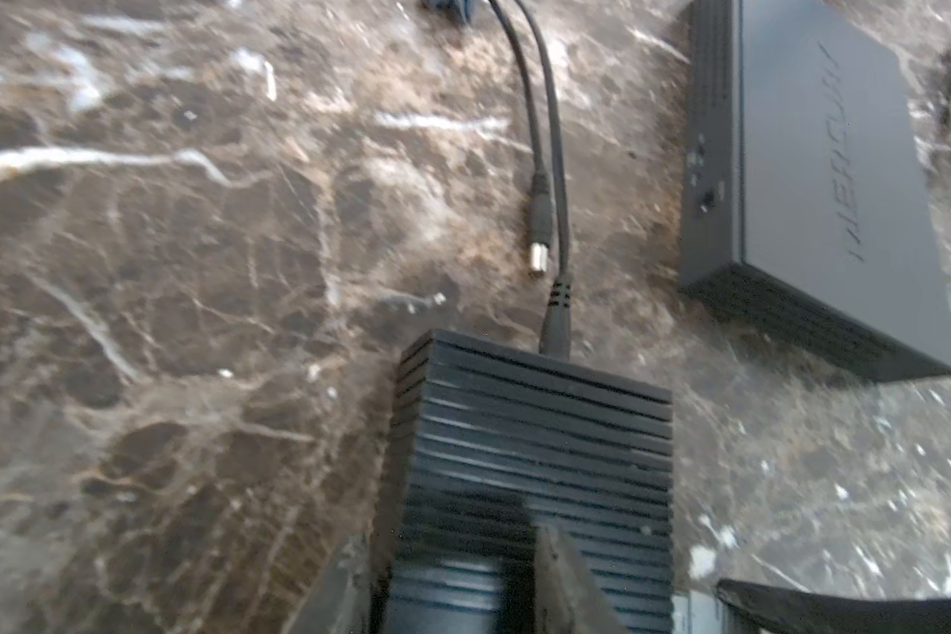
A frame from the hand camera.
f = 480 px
The along-axis distance from the fingertips to the plug at pixel x=541, y=201 works out to nine centimetres.
For the TCP to aim directly at the plug at pixel x=541, y=201, the required in-plane correction is three centimetres to the right and four centimetres up.
With respect to the fingers, the black ribbed power adapter at pixel x=527, y=441 is located on the right.
The black ribbed power adapter at pixel x=527, y=441 appears at a camera distance of ten centimetres.
